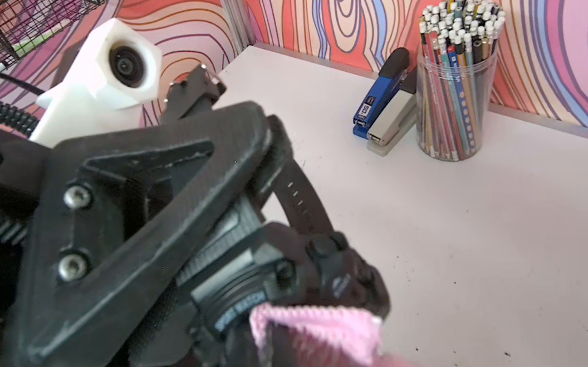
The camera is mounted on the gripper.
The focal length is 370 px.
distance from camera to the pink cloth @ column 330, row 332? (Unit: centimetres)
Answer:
Roughly 9.3 cm
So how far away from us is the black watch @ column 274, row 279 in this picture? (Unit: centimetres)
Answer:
Roughly 10.2 cm
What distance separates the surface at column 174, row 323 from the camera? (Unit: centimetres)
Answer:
Roughly 11.5 cm
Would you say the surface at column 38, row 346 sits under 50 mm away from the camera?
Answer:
No
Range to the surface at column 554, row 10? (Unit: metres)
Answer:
Roughly 0.460 m
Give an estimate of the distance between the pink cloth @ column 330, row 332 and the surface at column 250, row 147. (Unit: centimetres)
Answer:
Roughly 4.6 cm
